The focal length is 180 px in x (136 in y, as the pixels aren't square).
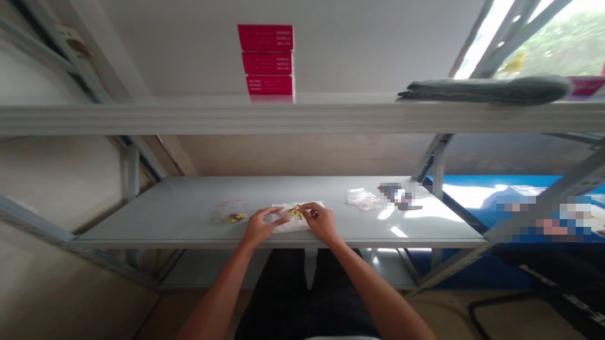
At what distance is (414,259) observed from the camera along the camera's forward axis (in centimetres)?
81.8

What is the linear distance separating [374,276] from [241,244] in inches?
11.53

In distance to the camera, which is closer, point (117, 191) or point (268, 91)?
point (268, 91)

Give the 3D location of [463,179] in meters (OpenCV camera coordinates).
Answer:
(0.684, 0.054, 0.741)

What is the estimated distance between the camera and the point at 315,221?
442 millimetres

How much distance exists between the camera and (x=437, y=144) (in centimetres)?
66.1

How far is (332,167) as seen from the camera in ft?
3.60

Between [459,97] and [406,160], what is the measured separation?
941 millimetres

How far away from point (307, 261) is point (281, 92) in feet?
2.23

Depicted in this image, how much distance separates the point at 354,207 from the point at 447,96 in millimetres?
449

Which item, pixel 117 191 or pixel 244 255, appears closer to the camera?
pixel 244 255

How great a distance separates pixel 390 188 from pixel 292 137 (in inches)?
22.52

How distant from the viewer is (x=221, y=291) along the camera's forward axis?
13.06 inches

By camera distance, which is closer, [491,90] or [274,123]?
[491,90]

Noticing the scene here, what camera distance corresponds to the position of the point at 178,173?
0.95m

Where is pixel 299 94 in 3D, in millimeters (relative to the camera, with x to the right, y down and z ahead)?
(-11, -440, 791)

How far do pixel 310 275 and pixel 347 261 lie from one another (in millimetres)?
255

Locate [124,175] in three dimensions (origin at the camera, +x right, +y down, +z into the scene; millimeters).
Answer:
(-698, 27, 696)

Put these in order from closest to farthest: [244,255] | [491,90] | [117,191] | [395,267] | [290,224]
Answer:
1. [491,90]
2. [244,255]
3. [290,224]
4. [117,191]
5. [395,267]

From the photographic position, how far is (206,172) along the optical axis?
42.05 inches

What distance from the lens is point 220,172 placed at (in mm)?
1081

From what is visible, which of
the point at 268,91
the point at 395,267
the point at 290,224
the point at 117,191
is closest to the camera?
the point at 268,91

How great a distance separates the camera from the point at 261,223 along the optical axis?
443mm
